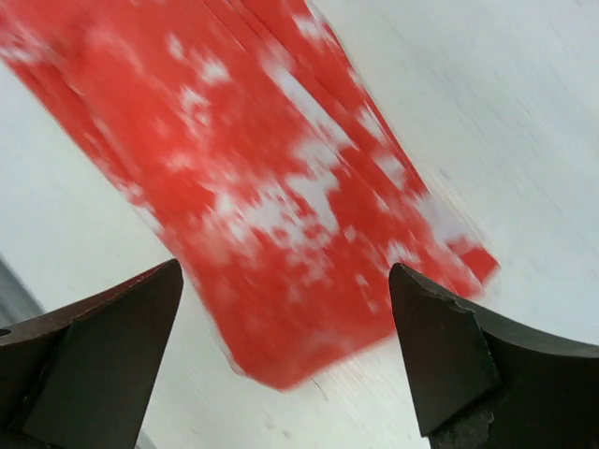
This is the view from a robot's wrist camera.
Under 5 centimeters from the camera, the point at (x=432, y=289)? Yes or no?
no
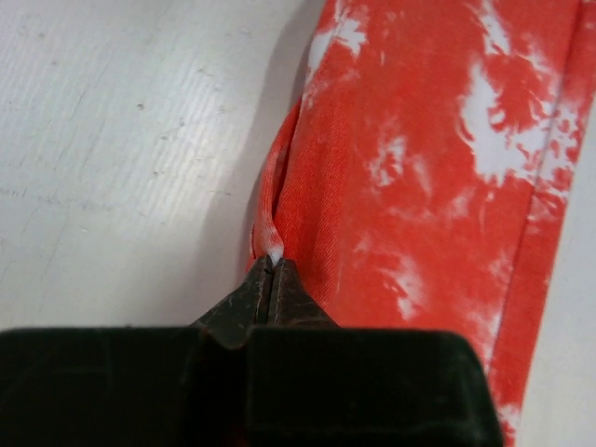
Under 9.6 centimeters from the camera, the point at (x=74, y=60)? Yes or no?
no
